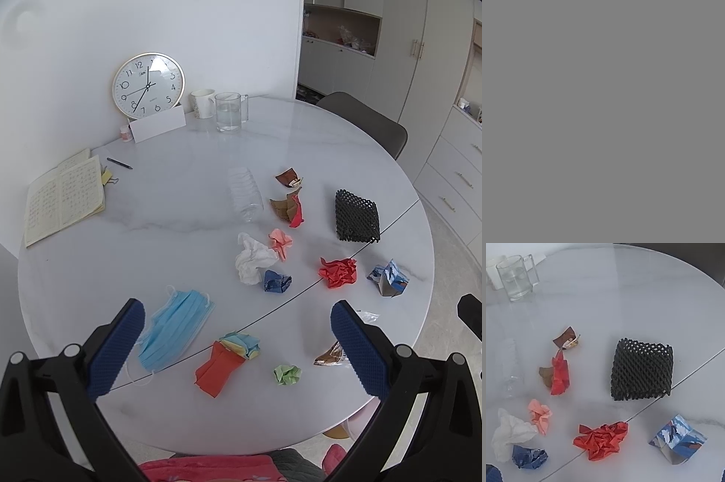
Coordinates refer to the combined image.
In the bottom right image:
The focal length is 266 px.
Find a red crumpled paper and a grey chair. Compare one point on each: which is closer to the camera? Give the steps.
Red crumpled paper: pixel (604, 438), depth ≈ 37.9 cm
Grey chair: pixel (689, 247), depth ≈ 76.5 cm
Depths: 37.9 < 76.5
Closer: red crumpled paper
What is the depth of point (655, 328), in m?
0.574
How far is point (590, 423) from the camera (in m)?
0.444
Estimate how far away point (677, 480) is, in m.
0.364
